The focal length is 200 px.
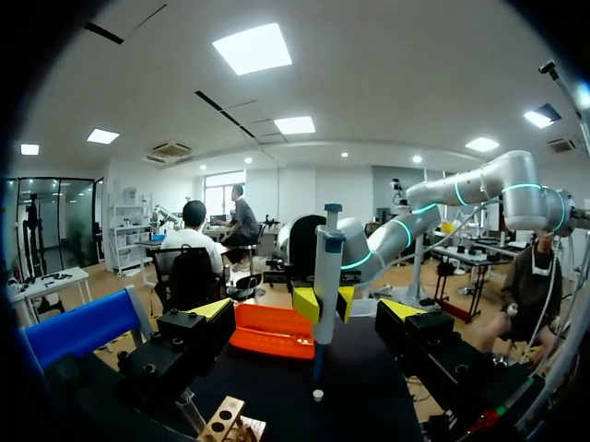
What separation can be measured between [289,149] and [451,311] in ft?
13.395

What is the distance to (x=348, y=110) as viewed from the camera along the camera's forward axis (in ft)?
7.797

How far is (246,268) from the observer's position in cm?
267.2

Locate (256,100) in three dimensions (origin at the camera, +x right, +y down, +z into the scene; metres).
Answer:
(-0.610, -1.671, 2.066)

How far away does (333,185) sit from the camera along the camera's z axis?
5.173 m

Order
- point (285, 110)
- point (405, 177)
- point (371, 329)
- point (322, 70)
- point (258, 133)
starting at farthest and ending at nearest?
point (405, 177) > point (258, 133) > point (285, 110) > point (322, 70) > point (371, 329)

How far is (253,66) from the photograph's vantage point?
132.6 cm

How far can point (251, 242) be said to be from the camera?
260.5cm

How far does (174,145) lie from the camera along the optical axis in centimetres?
298.7

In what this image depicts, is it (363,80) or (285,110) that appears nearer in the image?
(363,80)

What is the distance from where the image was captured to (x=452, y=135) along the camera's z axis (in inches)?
99.05

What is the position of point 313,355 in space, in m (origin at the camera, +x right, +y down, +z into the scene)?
(0.026, 0.342, 0.454)

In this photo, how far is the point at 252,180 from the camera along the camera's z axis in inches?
215.58

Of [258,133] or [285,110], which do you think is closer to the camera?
[285,110]

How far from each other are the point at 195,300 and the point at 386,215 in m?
4.886

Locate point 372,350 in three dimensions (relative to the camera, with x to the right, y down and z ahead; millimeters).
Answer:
(205, 359, 479)

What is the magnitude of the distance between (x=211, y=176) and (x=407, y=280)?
6.128 meters

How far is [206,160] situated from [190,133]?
1482mm

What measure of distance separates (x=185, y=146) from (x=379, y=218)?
16.747 feet

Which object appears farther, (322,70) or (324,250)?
(322,70)

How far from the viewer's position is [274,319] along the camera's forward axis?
60.2 centimetres

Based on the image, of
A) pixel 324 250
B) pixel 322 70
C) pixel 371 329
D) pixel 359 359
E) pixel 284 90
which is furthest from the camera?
pixel 284 90

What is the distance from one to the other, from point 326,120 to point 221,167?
343.8 centimetres
